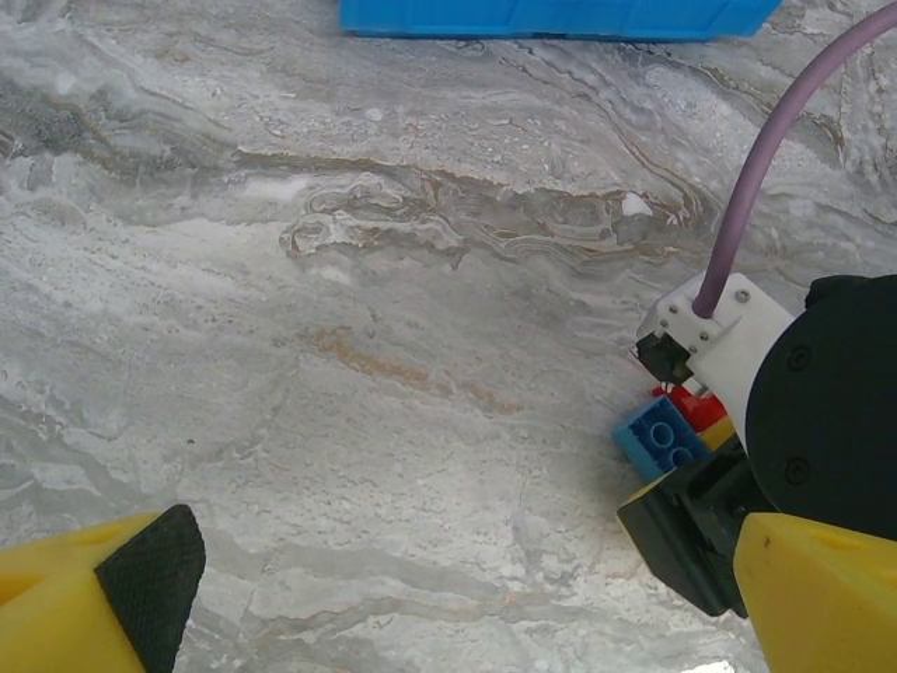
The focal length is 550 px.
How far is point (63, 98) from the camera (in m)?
0.311
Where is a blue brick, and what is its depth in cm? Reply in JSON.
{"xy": [655, 435], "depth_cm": 29.7}
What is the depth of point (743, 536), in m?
0.091
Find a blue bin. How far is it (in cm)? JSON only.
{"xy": [580, 20], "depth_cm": 36.5}
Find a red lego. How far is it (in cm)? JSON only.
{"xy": [702, 412], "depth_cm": 30.1}
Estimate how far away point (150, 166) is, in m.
0.307
